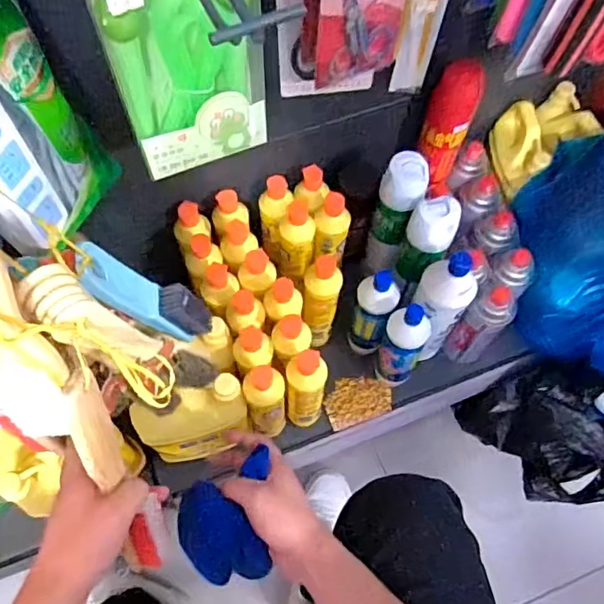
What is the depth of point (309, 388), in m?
0.736
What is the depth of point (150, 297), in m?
0.420
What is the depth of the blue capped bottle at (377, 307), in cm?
82.0
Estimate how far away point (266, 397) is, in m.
0.734
